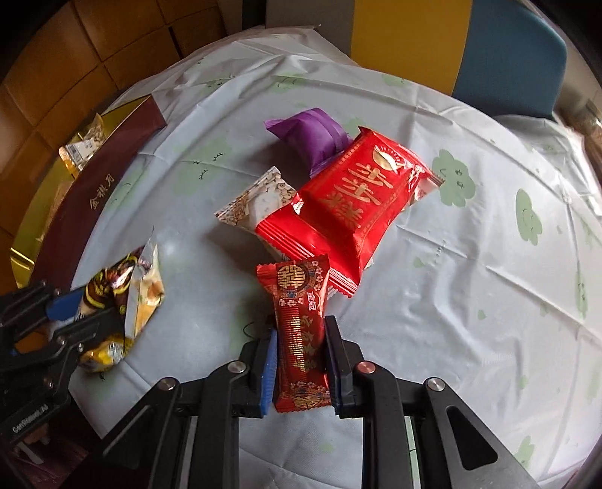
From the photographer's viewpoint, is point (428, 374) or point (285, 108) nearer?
point (428, 374)

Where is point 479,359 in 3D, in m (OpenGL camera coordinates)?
(0.115, -0.061, -0.104)

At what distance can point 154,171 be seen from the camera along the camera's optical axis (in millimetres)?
189

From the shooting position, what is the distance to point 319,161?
14.5cm

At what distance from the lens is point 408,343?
11.5cm

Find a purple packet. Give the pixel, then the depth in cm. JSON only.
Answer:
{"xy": [312, 135], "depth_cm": 14.3}

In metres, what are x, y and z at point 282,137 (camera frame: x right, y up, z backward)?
(-0.013, 0.095, -0.158)

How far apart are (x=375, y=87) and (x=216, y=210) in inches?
9.30

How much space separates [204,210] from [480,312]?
0.205 metres

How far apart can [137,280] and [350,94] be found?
26.3cm

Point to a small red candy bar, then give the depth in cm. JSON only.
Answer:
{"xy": [301, 331], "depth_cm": 10.1}

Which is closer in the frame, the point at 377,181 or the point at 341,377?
the point at 341,377

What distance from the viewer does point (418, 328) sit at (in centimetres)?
11.7

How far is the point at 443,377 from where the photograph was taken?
10.4 centimetres

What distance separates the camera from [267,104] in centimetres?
20.3

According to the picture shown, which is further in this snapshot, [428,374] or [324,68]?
[324,68]

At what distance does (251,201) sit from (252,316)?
0.068 metres

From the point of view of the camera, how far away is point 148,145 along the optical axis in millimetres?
204

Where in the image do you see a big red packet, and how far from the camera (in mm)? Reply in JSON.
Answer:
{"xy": [354, 203], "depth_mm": 120}

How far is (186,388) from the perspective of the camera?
68 mm

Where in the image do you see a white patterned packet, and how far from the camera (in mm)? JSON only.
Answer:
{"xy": [256, 205], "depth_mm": 132}
